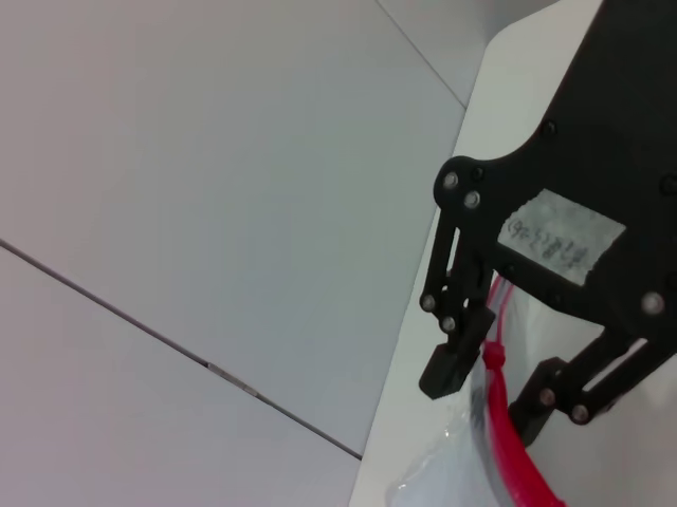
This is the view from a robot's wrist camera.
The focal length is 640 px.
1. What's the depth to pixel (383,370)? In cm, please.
Roughly 56.0 centimeters from the viewpoint.
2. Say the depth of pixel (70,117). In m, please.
Looks like 0.404 meters.
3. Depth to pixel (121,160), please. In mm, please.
The camera is 422 millimeters from pixel (121,160).
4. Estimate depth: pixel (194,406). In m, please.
The depth is 0.431 meters.
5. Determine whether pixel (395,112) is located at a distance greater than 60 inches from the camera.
no
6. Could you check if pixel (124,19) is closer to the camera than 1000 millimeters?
yes
